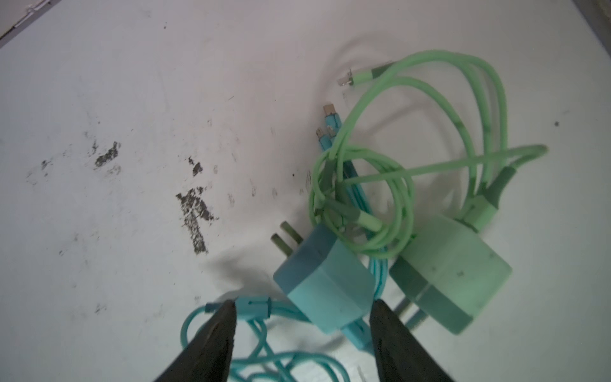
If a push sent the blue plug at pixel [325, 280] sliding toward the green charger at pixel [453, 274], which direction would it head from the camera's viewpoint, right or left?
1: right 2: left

1

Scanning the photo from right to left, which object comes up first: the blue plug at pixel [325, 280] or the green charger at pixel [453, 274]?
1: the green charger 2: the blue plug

1

